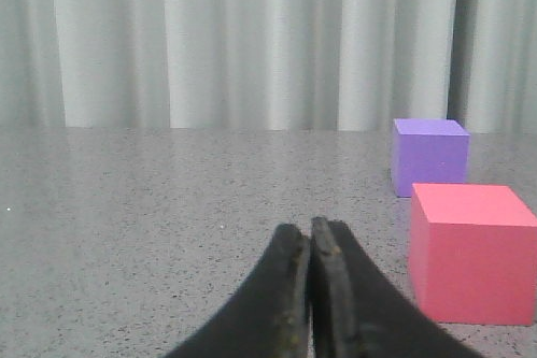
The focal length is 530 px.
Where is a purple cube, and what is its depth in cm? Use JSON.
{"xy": [428, 147], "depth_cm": 46.5}
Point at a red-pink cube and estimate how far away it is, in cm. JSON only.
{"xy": [476, 237], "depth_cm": 27.8}
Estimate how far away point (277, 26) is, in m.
0.68
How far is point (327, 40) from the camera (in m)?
0.71
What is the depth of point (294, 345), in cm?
7.2
